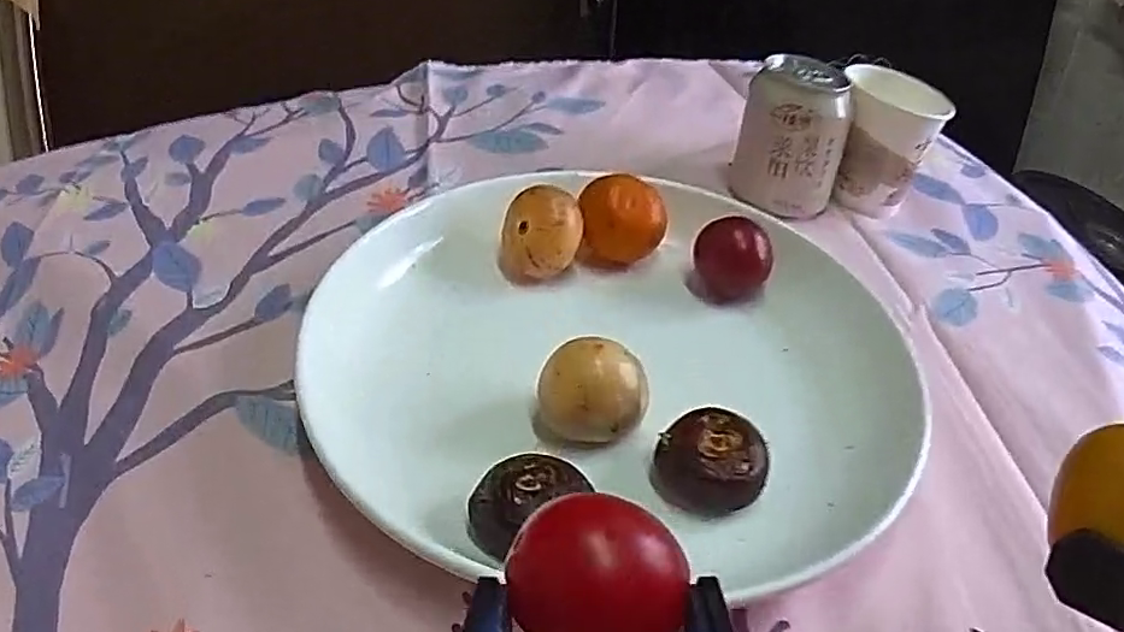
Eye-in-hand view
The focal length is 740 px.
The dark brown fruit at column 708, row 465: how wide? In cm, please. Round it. 4 cm.
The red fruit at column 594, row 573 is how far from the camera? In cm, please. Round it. 11 cm.
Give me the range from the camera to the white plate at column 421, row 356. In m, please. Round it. 0.31 m.
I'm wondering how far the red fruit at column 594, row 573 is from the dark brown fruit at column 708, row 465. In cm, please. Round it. 15 cm.
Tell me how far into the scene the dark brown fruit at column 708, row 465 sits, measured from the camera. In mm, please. 258 mm.
